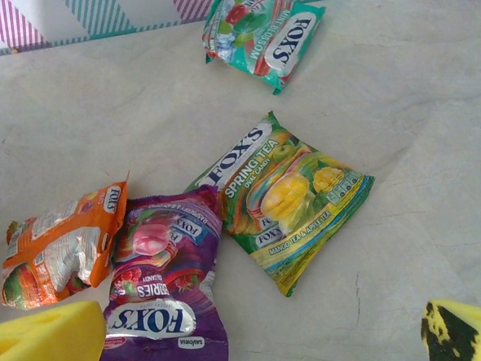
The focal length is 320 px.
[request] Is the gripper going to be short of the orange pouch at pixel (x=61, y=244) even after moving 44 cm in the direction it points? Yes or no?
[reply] no
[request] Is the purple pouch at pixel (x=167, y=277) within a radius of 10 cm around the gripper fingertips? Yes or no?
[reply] no
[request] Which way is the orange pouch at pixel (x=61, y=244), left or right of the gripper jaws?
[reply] left
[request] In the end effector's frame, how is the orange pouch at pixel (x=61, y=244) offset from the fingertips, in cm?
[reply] left by 19.0, down by 10.3 and forward by 18.4
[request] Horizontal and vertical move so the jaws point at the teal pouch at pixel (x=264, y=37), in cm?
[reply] right by 0.6 and up by 7.6
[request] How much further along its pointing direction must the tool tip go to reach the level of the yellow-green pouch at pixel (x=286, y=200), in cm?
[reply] 19.6
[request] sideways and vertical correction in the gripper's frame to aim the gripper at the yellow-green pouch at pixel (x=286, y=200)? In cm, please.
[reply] right by 2.5 and down by 6.1
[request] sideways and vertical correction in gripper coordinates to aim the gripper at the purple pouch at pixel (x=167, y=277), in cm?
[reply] left by 7.8 and down by 10.8
